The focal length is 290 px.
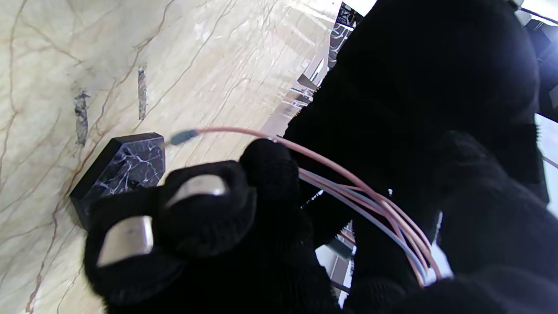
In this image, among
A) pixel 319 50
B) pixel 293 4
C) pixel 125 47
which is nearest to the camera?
pixel 125 47

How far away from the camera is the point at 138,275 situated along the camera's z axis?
0.07 metres

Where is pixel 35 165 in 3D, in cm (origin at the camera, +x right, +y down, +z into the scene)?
(-14.8, 0.5, 17.7)

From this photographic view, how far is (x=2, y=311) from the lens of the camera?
20.7 cm

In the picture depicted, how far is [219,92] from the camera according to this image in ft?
1.22

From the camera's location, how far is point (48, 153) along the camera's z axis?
182mm

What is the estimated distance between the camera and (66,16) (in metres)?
0.15

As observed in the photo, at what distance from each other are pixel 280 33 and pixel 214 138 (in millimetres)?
213

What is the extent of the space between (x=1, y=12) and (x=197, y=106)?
211 mm

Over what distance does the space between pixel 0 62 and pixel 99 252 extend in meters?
0.13

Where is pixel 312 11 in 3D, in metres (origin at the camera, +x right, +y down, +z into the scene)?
(0.071, -0.307, 0.594)

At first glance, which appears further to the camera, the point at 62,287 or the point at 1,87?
the point at 62,287

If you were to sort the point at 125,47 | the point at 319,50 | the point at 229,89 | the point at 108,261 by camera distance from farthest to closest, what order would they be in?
the point at 319,50, the point at 229,89, the point at 125,47, the point at 108,261

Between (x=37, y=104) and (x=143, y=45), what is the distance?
82 mm

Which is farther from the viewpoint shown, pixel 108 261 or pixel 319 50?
pixel 319 50

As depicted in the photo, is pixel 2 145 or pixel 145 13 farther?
pixel 145 13

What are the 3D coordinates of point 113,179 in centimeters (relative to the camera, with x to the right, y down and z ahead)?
(-13.2, 1.8, 23.3)

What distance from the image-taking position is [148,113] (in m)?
0.26

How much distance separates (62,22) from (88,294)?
0.28 metres

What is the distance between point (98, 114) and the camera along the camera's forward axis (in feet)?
0.67

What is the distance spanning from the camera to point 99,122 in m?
0.21

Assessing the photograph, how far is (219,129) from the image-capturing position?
433 mm

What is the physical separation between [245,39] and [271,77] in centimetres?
18.7
